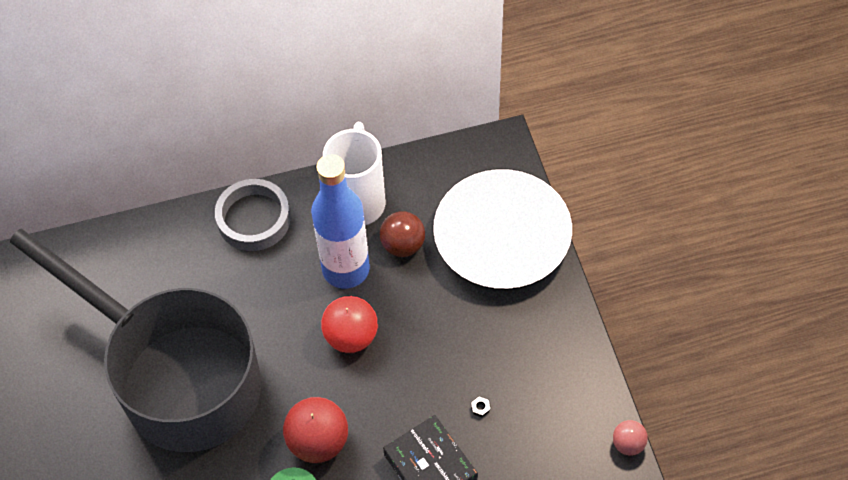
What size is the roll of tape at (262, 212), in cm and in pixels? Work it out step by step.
Actual size ≈ 9.2 cm
Edge pixels: (217, 223), (288, 206)
Size in the image = sqrt((288 - 217)^2 + (223 - 206)^2) = 73 px
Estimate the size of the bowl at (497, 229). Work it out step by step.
Actual size ≈ 17.1 cm
Edge pixels: (434, 229), (571, 229)
Size in the image = 571 - 434 = 137 px
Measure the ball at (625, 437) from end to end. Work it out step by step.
Actual size ≈ 3.8 cm
Edge pixels: (613, 437), (647, 437)
Size in the image = 647 - 613 = 34 px
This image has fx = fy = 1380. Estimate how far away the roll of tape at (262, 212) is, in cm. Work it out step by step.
Depth = focal length * actual size / size in the image = 1380 * 9.2 / 73 = 173.9 cm
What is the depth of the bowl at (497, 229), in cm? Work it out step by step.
Depth = focal length * actual size / size in the image = 1380 * 17.1 / 137 = 172.2 cm
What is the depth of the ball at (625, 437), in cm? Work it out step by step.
Depth = focal length * actual size / size in the image = 1380 * 3.8 / 34 = 154.2 cm
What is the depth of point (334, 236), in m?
1.62
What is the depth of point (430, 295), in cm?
171.7
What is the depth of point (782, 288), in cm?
240.3
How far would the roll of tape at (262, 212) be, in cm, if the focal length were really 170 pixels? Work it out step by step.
Depth = focal length * actual size / size in the image = 170 * 9.2 / 73 = 21.4 cm
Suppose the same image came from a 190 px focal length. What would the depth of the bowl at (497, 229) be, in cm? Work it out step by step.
Depth = focal length * actual size / size in the image = 190 * 17.1 / 137 = 23.7 cm
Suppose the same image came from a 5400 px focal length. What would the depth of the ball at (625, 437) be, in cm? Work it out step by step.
Depth = focal length * actual size / size in the image = 5400 * 3.8 / 34 = 603.5 cm
